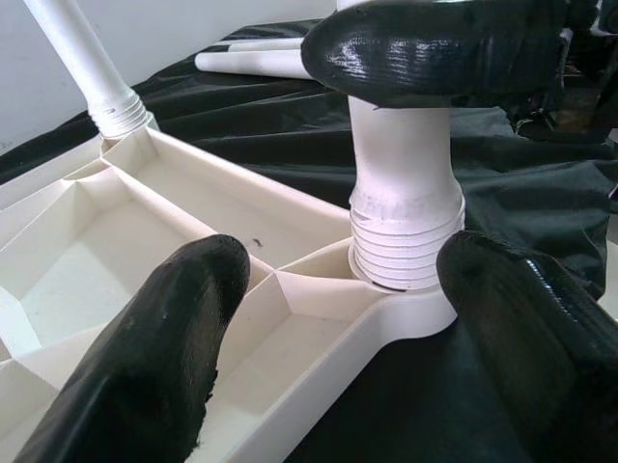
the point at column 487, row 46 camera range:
77 mm.
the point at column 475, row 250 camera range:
85 mm.
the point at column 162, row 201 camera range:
235 mm.
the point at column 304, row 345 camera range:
161 mm.
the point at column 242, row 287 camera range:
96 mm.
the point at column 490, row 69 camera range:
79 mm.
